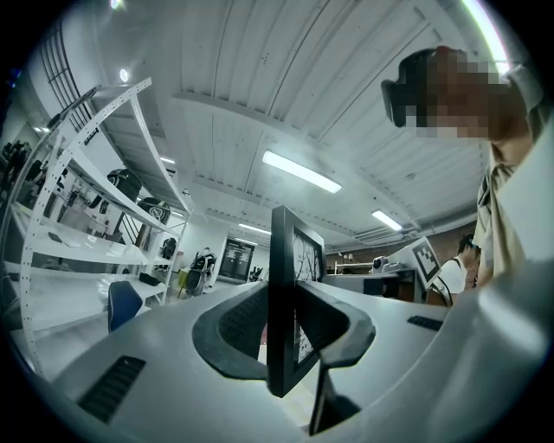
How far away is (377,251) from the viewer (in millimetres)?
4098

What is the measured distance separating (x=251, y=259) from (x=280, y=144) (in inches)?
203.77

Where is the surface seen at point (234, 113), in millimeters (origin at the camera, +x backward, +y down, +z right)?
(-1191, -1226, -523)

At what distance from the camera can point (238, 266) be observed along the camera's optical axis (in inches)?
224.84

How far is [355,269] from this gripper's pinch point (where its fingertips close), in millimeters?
5315

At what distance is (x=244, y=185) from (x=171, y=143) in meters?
1.685

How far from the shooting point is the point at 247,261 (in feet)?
19.341

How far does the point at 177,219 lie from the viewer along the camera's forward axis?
494.9 centimetres

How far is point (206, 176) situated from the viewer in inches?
107.63

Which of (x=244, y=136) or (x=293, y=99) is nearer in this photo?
(x=293, y=99)

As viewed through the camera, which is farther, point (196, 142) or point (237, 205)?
point (237, 205)

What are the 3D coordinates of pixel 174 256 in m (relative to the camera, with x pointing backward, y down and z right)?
(-1.711, 0.551, -1.676)

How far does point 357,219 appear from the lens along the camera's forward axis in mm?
3395

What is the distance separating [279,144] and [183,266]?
221.36 inches

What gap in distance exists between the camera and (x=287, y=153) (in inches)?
74.37

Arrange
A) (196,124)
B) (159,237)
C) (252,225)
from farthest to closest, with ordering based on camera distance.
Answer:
(252,225) → (159,237) → (196,124)

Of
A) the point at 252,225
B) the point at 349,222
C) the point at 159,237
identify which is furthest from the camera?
the point at 252,225

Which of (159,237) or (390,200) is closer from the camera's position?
(159,237)

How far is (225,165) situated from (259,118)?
53.42 inches

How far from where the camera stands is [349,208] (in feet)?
9.751

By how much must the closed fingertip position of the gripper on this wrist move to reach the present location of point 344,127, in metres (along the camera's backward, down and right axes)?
(-1.209, -1.218, 0.776)

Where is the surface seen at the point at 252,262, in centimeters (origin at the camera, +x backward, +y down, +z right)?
(-584.8, 189.2, -129.9)

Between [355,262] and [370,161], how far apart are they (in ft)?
13.560

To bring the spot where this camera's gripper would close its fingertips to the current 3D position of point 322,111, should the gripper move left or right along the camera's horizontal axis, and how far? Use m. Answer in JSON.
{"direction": "right", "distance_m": 0.473}

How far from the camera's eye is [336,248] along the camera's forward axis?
17.539 feet

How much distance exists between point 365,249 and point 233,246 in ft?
18.508

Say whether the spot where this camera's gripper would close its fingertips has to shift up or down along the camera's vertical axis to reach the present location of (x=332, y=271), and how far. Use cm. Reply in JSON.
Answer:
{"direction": "down", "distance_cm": 202.3}
